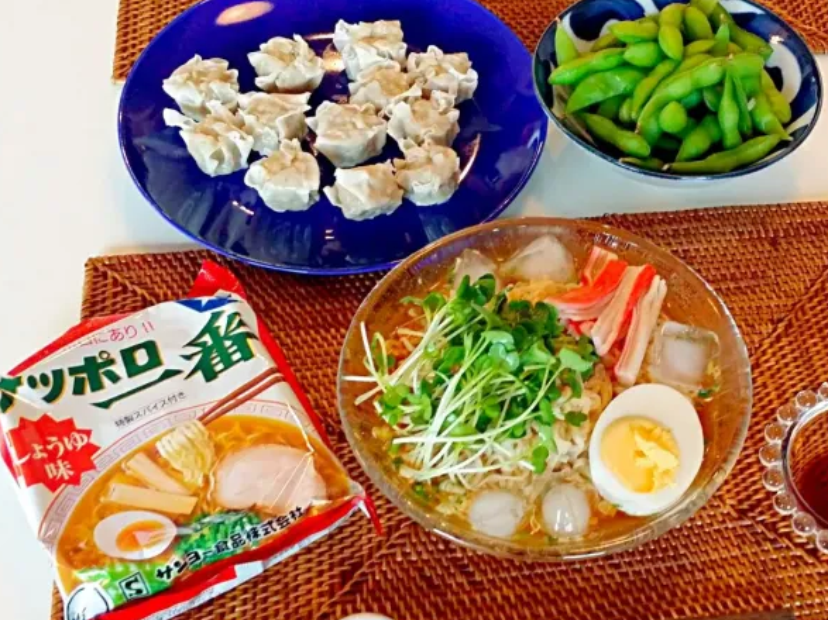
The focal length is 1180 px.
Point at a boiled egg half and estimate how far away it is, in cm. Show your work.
Pixel: (646, 450)
Endpoints: (626, 513), (666, 386)
Size in the image = √((666 - 626)² + (513 - 386)²) = 133 px
True size ≈ 5.3 cm
Depth = focal length × true size / size in the image = 1180 × 5.3 / 133 = 47.0 cm
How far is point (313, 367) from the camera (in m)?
0.513
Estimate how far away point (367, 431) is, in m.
0.477
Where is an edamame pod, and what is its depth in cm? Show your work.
Pixel: (728, 158)
Endpoints: (667, 169), (780, 141)
Size in the image = √((780 - 667)² + (169 - 141)²) = 116 px
True size ≈ 5.4 cm
Depth = focal length × true size / size in the image = 1180 × 5.4 / 116 = 54.9 cm
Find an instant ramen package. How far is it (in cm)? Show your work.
Pixel: (164, 460)
Endpoints: (59, 586), (271, 338)
Size in the image = √((271 - 59)² + (586 - 338)²) = 326 px
True size ≈ 12.7 cm
Depth = focal length × true size / size in the image = 1180 × 12.7 / 326 = 46.0 cm
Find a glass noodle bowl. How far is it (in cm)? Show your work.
Pixel: (577, 240)
Endpoints: (340, 361), (752, 395)
Size in the image = √((752 - 340)² + (395 - 361)²) = 413 px
True size ≈ 17.5 cm
Depth = focal length × true size / size in the image = 1180 × 17.5 / 413 = 50.0 cm
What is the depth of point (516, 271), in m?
0.523
